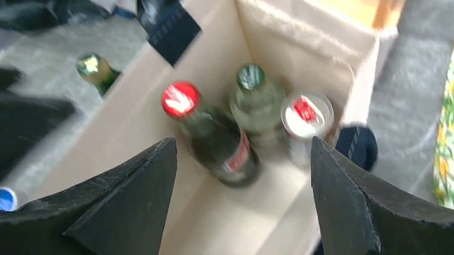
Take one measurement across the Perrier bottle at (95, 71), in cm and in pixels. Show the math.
Real span ≈ 2.7 cm
Endpoints: (87, 81), (105, 60)
Apparent span = sqrt((105 - 87)^2 + (81 - 60)^2) = 28 px
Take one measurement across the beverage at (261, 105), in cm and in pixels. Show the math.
Real span ≈ 5.5 cm
Endpoints: (230, 104), (280, 106)
Apparent span = sqrt((280 - 230)^2 + (106 - 104)^2) = 50 px
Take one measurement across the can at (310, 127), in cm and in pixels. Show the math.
Real span ≈ 4.6 cm
Endpoints: (287, 133), (333, 123)
Apparent span = sqrt((333 - 287)^2 + (133 - 123)^2) = 47 px
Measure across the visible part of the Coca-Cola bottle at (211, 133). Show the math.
Real span ≈ 4.9 cm
Endpoints: (190, 150), (232, 117)
Apparent span = sqrt((232 - 190)^2 + (150 - 117)^2) = 53 px
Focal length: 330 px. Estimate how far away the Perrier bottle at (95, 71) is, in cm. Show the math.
Distance from the camera = focal length * real span / apparent span = 330 * 2.7 / 28 = 31.8 cm
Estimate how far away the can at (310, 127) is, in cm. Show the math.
Distance from the camera = focal length * real span / apparent span = 330 * 4.6 / 47 = 32.3 cm
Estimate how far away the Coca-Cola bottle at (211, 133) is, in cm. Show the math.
Distance from the camera = focal length * real span / apparent span = 330 * 4.9 / 53 = 30.5 cm
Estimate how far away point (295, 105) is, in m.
0.336
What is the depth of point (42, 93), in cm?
54.7
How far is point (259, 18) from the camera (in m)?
0.283
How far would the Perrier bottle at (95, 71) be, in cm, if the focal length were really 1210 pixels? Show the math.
Distance from the camera = focal length * real span / apparent span = 1210 * 2.7 / 28 = 116.7 cm
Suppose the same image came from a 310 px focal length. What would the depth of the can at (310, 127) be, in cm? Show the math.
Distance from the camera = focal length * real span / apparent span = 310 * 4.6 / 47 = 30.3 cm
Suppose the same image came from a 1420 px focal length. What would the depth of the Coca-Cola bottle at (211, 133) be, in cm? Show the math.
Distance from the camera = focal length * real span / apparent span = 1420 * 4.9 / 53 = 131.3 cm
